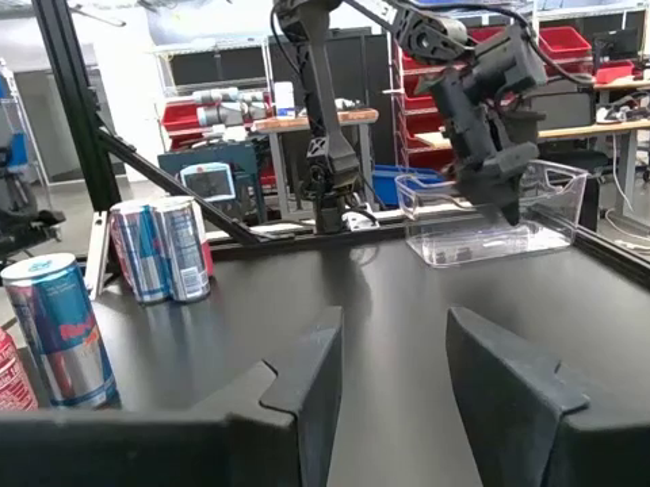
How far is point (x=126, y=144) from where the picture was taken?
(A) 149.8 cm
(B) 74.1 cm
B

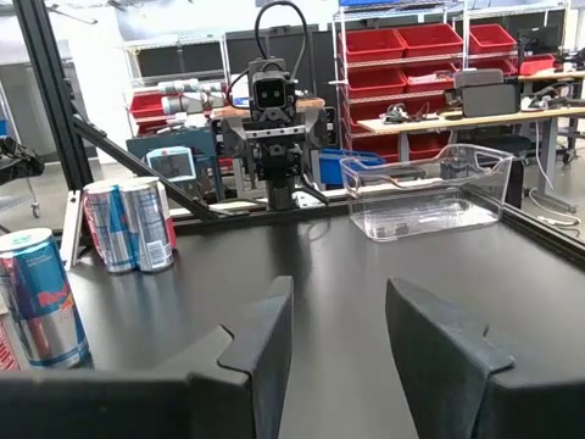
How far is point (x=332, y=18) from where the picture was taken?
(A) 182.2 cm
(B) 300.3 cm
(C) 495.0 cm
B

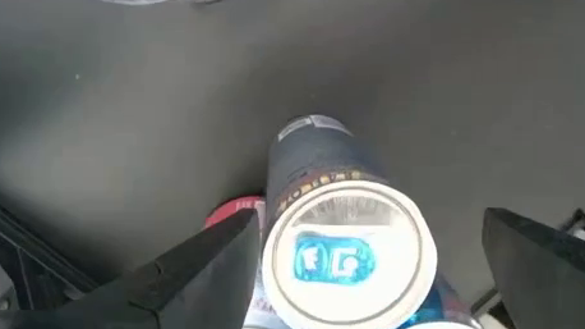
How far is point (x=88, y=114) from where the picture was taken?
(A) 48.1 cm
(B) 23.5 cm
B

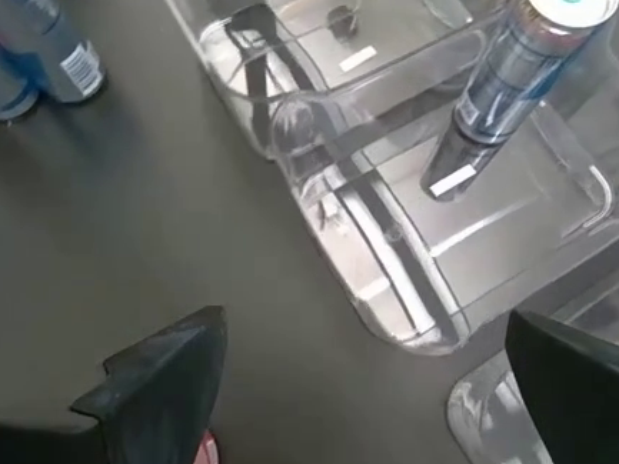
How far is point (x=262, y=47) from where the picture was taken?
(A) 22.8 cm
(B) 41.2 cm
B

